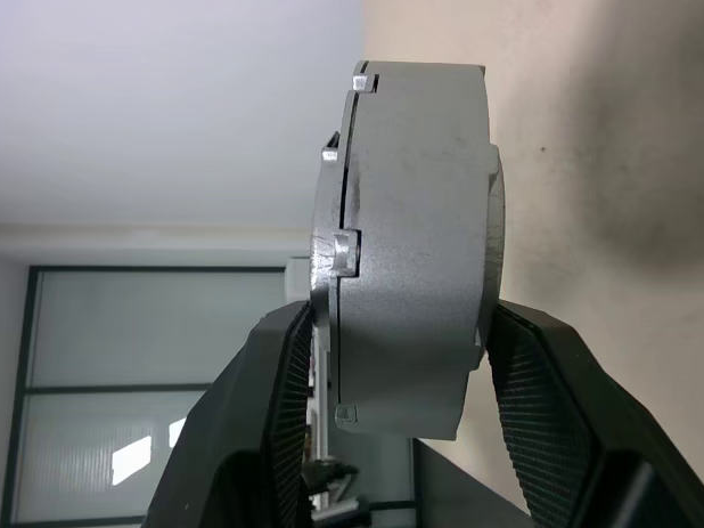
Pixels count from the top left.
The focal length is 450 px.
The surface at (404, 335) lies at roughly 9 cm from the camera.
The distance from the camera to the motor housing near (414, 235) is 8 cm.
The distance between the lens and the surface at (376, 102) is 10 cm.
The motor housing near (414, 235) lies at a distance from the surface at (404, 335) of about 2 cm.
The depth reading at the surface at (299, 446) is 8 cm.
